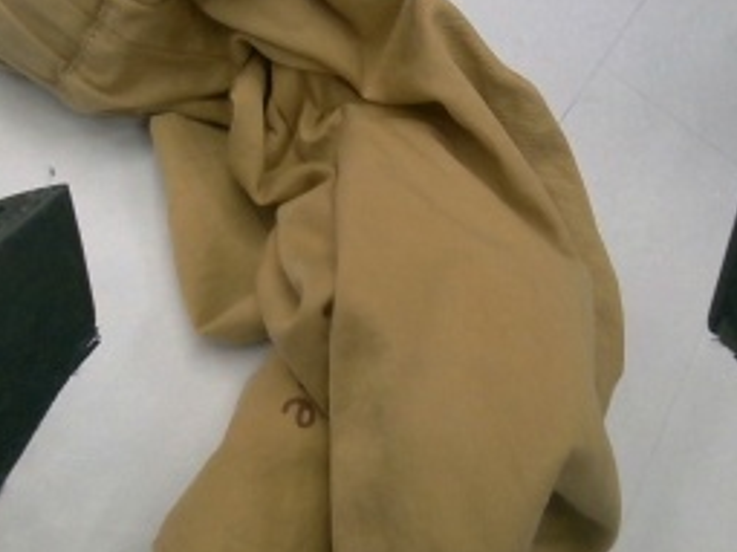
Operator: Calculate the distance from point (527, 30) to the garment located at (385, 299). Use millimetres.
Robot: approx. 199 millimeters
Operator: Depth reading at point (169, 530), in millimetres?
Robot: approx. 149 millimeters
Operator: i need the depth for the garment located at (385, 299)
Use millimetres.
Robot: approx. 147 millimeters
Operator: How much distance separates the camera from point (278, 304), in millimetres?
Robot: approx. 167 millimeters
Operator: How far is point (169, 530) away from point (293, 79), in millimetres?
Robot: approx. 133 millimeters
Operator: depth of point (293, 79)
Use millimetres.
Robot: approx. 196 millimeters
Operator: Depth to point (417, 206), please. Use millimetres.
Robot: approx. 169 millimeters
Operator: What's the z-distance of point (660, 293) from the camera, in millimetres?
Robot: approx. 249 millimeters
